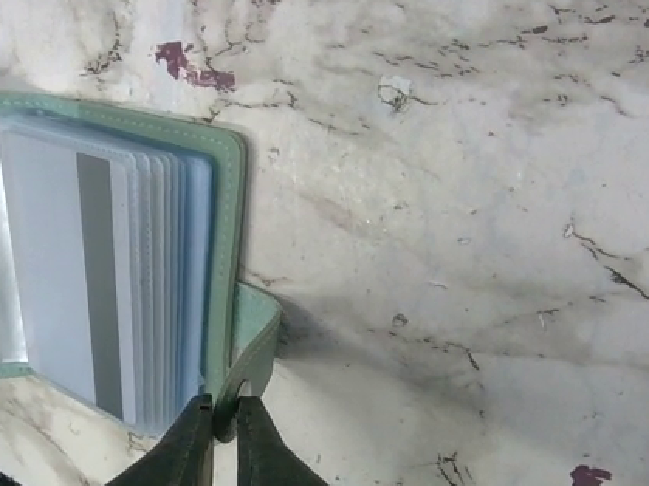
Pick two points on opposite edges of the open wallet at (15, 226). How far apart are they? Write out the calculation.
Physical size ≈ 9.9 cm
Endpoints: (14, 373), (17, 95)
Apparent size = √((17 - 14)² + (373 - 95)²) = 278 px
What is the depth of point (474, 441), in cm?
16.3
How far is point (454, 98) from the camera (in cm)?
13.2
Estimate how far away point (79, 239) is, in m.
0.177
